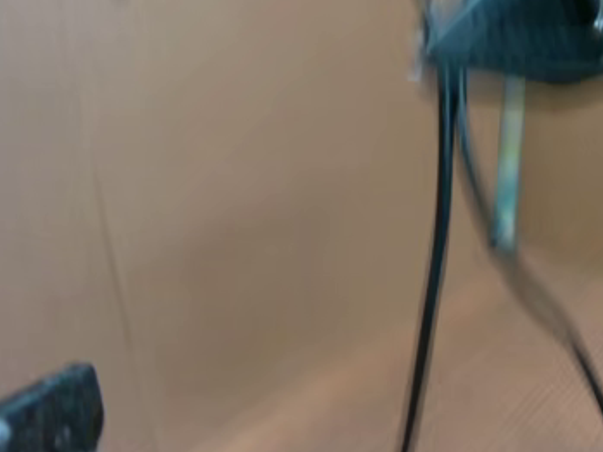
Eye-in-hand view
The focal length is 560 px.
How far off is pixel column 218, row 92 from whoever took this picture? Measure in cm. A rough figure will do.
=> 59
Pixel column 215, row 280: how much farther than pixel column 71, row 309? Measure in cm. A rough figure will do.
=> 9
Taking 140 centimetres as the threshold, is pixel column 427, row 137 beyond it from the camera?
=> Nope.
